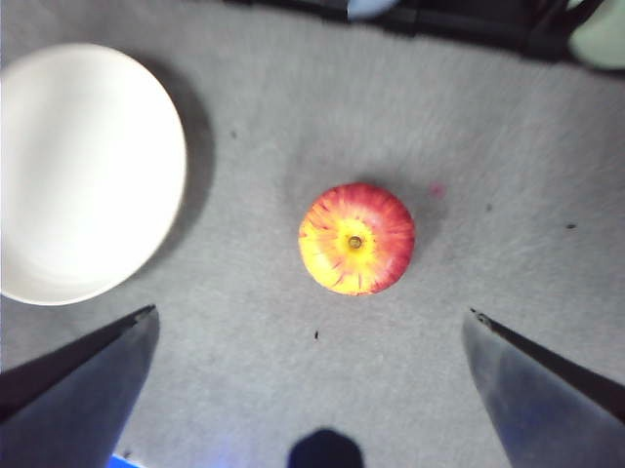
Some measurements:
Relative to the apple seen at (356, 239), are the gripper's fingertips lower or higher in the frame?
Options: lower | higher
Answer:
lower
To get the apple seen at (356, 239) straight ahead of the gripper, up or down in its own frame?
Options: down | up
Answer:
down
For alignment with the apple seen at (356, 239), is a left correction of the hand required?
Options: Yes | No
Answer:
No
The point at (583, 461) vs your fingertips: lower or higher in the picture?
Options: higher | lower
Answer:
lower
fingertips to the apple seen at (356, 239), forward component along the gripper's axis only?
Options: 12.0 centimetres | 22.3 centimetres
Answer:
12.0 centimetres
